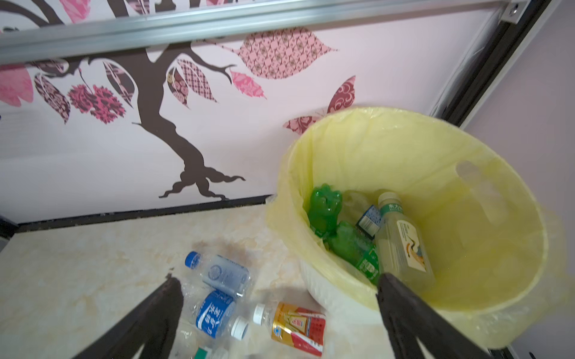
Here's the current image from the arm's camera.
Along where the gripper points, the separation between its tips and the bin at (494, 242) is 4 inches.
With the gripper as reference, the bin sits to the right.
